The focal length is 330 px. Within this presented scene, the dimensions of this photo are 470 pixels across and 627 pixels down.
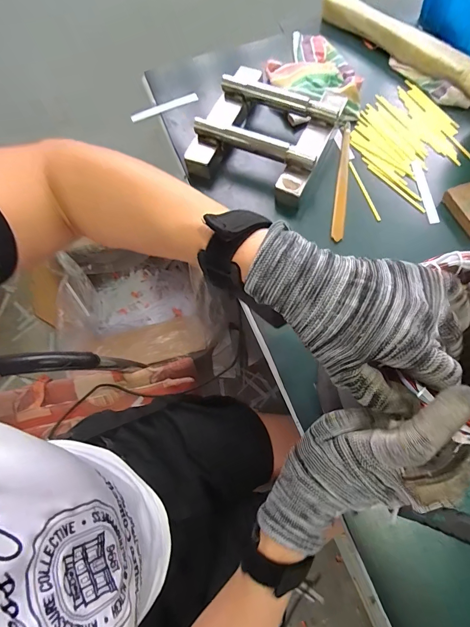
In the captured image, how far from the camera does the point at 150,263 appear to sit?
1100 mm

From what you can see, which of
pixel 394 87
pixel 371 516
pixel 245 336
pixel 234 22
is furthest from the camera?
pixel 234 22

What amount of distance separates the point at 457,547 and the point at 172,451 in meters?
0.39

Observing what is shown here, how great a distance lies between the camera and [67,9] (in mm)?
1292

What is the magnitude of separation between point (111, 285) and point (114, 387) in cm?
53.7

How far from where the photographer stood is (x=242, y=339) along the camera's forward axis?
1128 mm

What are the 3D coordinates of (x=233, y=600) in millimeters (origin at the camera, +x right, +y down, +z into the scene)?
(-1, 233, 234)

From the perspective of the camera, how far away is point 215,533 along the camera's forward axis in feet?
1.41

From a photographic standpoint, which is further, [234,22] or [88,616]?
[234,22]

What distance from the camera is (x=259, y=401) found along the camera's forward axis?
107.7cm

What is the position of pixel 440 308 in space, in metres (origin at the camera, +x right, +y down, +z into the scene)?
(0.133, -0.001, 0.204)

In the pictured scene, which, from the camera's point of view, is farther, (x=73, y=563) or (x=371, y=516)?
(x=371, y=516)

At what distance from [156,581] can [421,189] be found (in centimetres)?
61.8

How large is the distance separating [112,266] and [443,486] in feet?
3.20

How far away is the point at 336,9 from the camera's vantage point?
0.64m

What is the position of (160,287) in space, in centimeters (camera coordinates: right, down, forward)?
(-21.5, -5.6, 107.3)

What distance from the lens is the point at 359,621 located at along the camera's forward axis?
0.75m

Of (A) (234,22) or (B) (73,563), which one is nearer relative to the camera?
(B) (73,563)

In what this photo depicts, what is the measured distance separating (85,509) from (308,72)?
0.66m

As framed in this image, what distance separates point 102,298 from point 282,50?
75.2 centimetres

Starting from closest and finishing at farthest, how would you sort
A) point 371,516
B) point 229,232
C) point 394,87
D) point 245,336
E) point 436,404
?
point 436,404 < point 229,232 < point 371,516 < point 394,87 < point 245,336

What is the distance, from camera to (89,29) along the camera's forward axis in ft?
4.53

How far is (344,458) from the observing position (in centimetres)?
19.7
